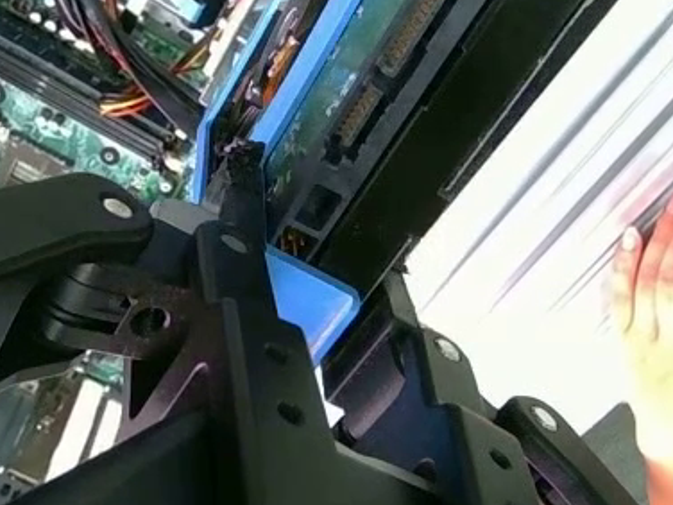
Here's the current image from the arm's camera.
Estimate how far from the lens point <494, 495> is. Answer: 8.7 cm
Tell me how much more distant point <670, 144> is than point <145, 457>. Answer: 38.8 cm
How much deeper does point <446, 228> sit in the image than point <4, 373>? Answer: 38.3 cm
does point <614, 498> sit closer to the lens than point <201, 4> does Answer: Yep
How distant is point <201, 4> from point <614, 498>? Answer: 18.3 cm
